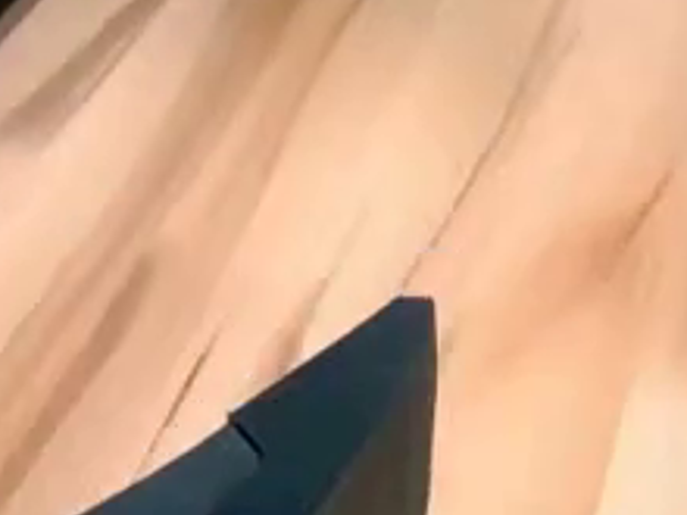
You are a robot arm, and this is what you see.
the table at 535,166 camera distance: 0.271 m
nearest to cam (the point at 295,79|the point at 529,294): the point at 529,294
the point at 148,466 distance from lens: 0.241 m
